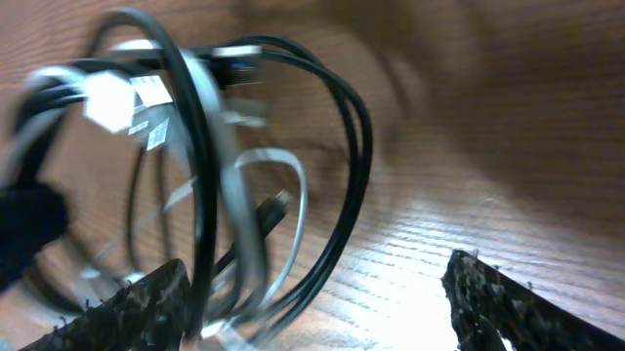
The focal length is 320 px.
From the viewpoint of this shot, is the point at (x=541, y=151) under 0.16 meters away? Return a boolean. true
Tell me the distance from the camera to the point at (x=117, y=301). about 0.069 meters
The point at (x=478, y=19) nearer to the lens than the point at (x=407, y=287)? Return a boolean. true
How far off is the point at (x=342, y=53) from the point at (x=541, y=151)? about 0.102 meters
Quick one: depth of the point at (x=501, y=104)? about 0.127 meters
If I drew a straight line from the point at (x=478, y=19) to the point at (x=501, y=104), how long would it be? about 0.038 meters
